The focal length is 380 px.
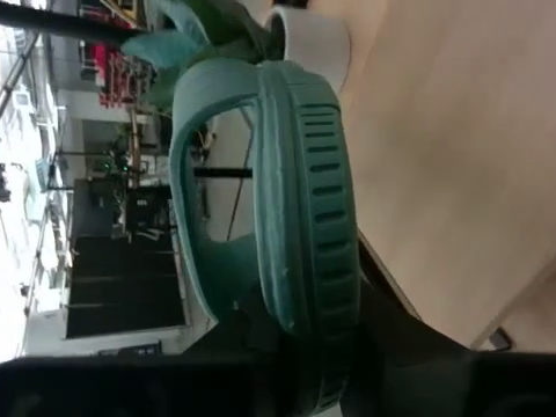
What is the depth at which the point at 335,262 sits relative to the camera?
7.0 centimetres

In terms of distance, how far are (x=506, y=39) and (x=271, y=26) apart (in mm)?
282

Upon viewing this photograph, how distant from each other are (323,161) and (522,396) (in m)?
0.049

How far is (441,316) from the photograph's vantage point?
0.838ft

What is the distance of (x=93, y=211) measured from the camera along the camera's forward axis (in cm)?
420.4

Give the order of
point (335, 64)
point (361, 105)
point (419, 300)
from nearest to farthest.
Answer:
point (419, 300)
point (361, 105)
point (335, 64)

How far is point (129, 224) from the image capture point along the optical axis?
4384 mm

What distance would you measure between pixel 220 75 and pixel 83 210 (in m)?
4.604

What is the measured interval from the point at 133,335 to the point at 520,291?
4714 millimetres

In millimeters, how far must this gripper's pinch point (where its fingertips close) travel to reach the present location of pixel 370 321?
41

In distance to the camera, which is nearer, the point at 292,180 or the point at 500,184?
the point at 292,180

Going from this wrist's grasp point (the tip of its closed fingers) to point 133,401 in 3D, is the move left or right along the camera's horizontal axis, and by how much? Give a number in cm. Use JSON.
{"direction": "left", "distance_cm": 2.2}

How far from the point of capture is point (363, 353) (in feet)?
0.217

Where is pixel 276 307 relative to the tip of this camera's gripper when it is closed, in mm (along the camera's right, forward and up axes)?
(-8, -38, 2)

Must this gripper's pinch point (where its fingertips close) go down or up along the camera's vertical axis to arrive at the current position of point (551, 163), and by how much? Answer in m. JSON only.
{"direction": "up", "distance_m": 0.043}

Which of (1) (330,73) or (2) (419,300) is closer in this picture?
(2) (419,300)

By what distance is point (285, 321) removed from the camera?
6.9 cm

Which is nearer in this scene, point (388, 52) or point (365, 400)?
point (365, 400)

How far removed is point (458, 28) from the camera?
232 millimetres

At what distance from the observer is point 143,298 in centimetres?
439.2

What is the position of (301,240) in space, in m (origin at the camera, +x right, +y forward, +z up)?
(0.004, 0.070, -0.006)

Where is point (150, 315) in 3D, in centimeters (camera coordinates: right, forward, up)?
(-151.7, 439.1, -127.0)

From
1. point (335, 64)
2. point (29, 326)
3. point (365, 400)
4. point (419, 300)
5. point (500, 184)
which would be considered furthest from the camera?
point (29, 326)

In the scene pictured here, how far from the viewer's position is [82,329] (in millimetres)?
4118

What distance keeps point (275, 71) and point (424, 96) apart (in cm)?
20.7

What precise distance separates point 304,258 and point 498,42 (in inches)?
8.20

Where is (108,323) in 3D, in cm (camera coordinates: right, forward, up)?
(-194.2, 422.0, -132.0)
